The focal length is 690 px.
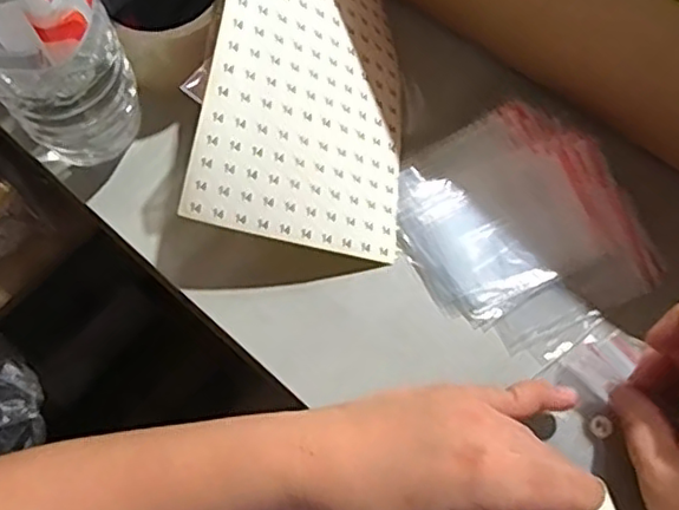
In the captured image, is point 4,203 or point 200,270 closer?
point 200,270

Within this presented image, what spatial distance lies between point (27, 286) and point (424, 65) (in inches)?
11.75

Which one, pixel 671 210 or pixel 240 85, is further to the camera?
pixel 671 210

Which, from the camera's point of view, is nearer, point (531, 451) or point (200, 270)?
point (531, 451)

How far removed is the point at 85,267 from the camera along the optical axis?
2.345ft

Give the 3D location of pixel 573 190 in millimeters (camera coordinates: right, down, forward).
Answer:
(126, -36, 385)

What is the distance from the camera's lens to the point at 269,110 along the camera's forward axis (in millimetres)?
352

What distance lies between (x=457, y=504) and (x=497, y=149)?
7.79 inches

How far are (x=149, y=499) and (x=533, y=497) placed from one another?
0.536 feet

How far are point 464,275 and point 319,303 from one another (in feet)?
0.26

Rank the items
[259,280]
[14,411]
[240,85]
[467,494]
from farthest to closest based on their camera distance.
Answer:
1. [14,411]
2. [259,280]
3. [240,85]
4. [467,494]

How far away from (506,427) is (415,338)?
8.0cm

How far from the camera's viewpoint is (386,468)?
29.9 centimetres

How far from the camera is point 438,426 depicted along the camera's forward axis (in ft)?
1.01

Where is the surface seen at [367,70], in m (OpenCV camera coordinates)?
(0.016, -0.106, 0.392)

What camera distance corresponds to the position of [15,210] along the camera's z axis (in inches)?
17.60

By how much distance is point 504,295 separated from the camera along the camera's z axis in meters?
0.38

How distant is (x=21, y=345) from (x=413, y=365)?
1.667 ft

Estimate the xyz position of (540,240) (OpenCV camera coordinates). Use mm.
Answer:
(108, -9, 386)

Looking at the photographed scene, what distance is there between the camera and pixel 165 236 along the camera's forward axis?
1.278ft

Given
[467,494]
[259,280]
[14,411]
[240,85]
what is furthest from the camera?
[14,411]

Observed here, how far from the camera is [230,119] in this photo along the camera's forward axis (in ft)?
1.13

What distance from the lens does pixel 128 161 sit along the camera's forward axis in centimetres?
40.5
